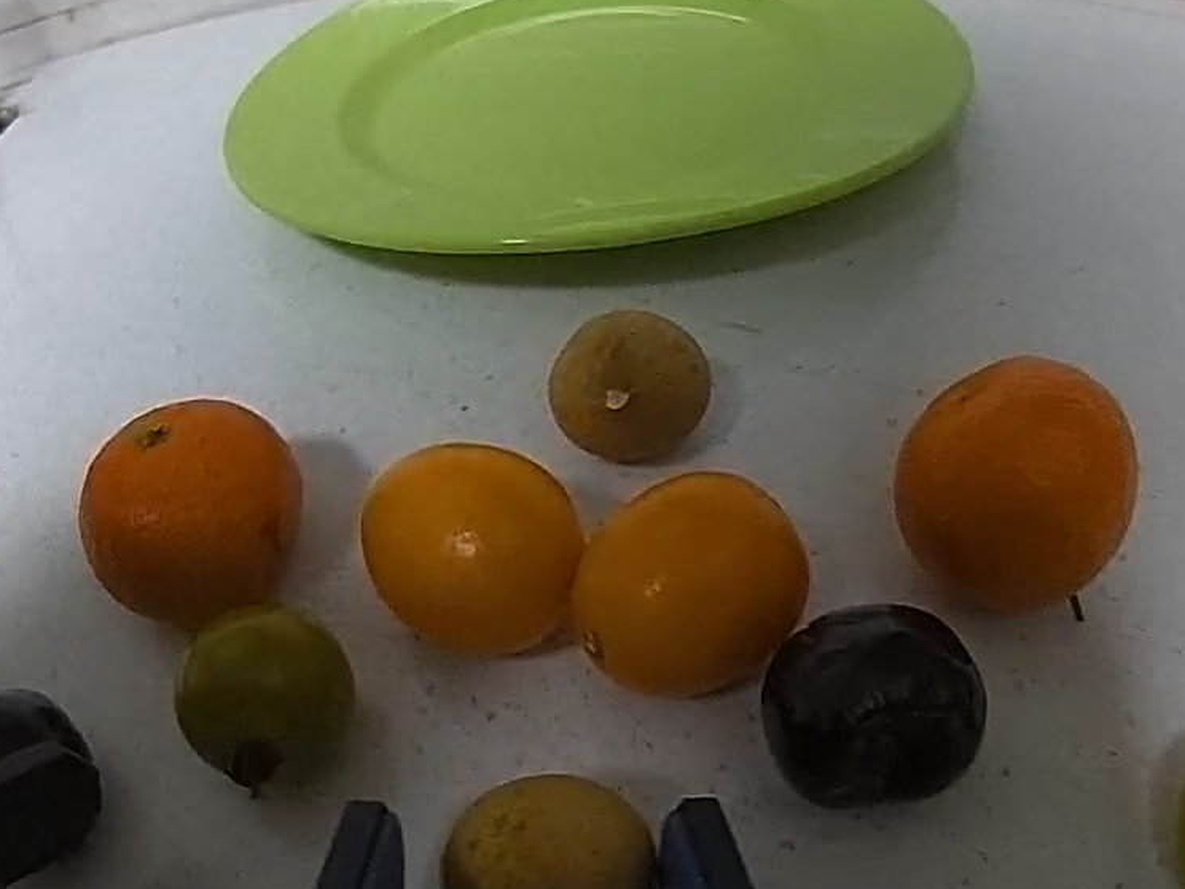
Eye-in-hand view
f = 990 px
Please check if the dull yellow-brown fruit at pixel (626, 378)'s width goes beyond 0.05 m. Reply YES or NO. NO
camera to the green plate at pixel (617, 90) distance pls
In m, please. 0.271 m
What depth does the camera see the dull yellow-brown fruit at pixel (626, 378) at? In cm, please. 16.6 cm
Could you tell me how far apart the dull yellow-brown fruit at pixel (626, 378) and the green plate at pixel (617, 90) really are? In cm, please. 15.2 cm
